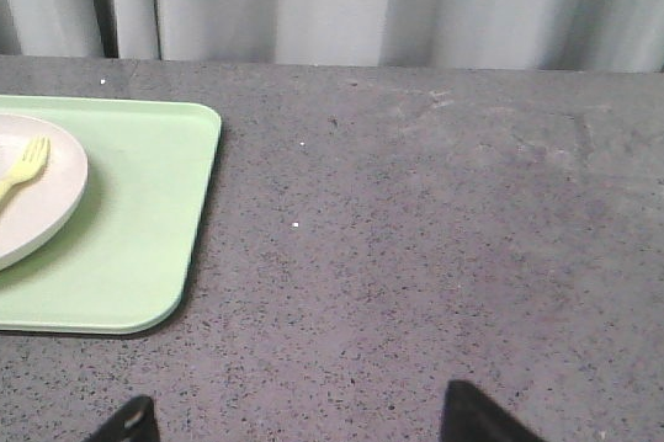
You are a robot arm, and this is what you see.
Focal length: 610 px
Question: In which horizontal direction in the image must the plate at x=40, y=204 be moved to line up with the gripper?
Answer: right

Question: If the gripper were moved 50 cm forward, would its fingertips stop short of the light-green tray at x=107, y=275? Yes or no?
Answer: no

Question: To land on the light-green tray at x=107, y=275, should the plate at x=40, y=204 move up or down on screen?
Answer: down

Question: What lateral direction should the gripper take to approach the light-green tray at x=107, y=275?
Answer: left

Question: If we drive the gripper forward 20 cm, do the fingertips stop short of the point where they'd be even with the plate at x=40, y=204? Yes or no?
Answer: yes

